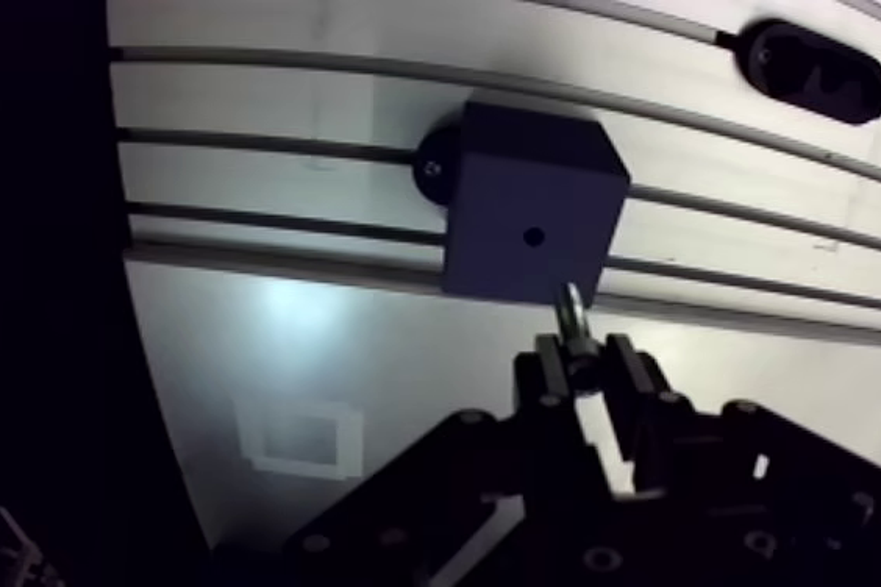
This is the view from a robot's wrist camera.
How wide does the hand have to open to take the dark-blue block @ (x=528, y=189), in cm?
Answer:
7.3 centimeters
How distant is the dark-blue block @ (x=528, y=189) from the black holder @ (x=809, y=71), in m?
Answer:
0.161 meters
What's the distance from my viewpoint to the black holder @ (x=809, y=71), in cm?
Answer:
25.3 centimeters
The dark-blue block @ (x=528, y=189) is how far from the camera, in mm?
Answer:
257 millimeters
